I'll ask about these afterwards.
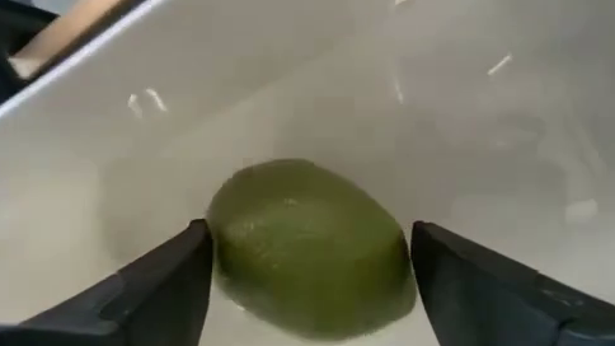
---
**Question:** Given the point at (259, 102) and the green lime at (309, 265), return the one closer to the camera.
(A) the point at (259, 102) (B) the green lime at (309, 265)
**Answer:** (B) the green lime at (309, 265)

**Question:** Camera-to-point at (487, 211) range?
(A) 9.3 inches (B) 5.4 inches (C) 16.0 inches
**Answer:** (B) 5.4 inches

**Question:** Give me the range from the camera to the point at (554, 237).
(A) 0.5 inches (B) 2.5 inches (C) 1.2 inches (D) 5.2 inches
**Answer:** (D) 5.2 inches

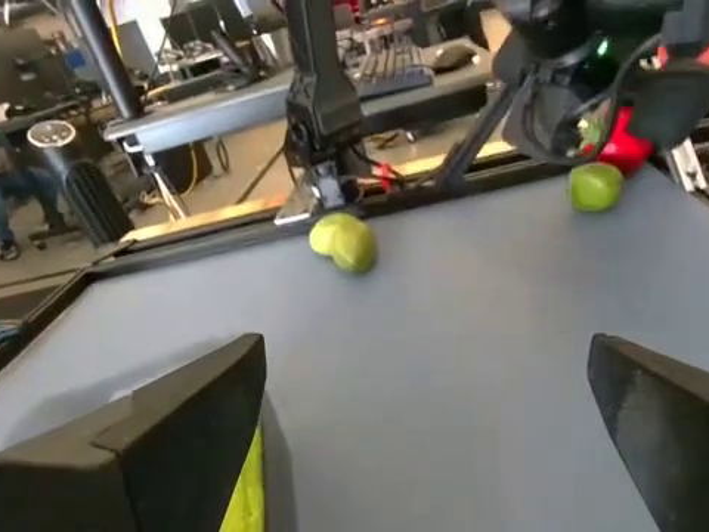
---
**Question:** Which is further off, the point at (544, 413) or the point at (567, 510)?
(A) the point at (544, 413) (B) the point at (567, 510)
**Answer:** (A) the point at (544, 413)

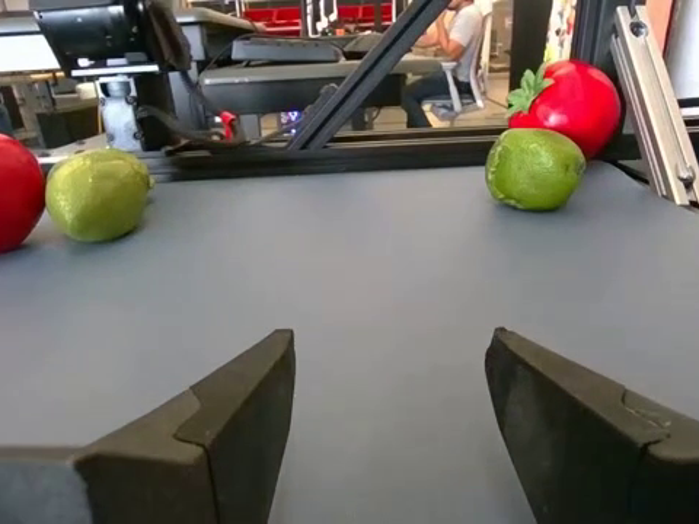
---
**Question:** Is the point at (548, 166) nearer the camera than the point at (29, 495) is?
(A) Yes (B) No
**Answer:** (B) No

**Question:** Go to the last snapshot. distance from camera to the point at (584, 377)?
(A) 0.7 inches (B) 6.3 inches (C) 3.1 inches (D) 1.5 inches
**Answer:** (C) 3.1 inches

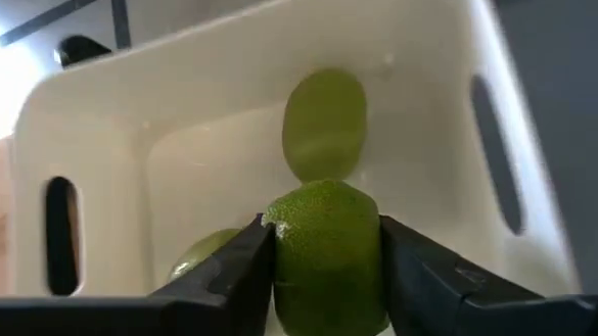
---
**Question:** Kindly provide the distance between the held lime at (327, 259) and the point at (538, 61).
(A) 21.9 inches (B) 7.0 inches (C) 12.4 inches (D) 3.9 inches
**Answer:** (B) 7.0 inches

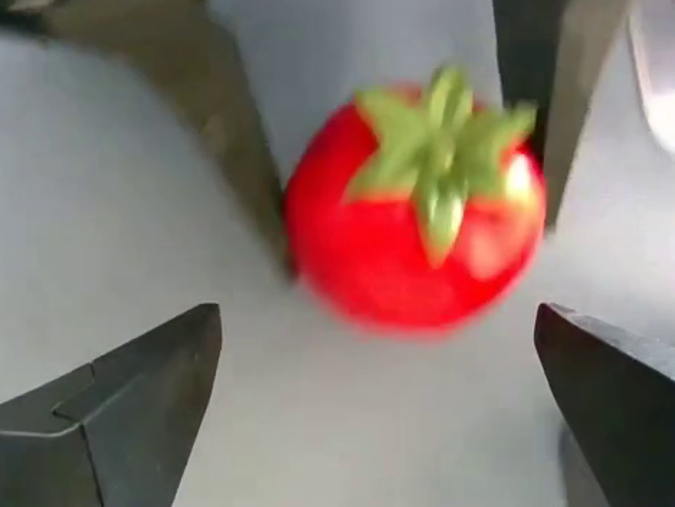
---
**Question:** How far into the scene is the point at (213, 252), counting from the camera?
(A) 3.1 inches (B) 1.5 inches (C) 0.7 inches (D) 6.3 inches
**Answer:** (D) 6.3 inches

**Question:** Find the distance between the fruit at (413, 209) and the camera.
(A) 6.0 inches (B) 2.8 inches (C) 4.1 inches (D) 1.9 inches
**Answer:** (C) 4.1 inches

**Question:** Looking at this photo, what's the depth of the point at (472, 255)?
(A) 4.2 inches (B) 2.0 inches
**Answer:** (A) 4.2 inches

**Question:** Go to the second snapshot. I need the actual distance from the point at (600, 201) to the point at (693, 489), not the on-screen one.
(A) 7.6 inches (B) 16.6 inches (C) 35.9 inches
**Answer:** (B) 16.6 inches

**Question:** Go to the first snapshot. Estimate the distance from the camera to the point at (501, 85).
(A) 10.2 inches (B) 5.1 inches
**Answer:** (B) 5.1 inches

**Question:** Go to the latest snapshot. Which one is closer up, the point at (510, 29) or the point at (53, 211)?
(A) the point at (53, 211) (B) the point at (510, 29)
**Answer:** (B) the point at (510, 29)

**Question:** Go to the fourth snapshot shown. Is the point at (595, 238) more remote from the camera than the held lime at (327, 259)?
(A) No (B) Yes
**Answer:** (B) Yes

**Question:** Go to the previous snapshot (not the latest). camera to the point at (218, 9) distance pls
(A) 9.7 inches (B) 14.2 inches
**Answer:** (A) 9.7 inches

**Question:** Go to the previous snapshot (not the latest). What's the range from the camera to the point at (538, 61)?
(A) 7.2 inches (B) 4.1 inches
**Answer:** (A) 7.2 inches

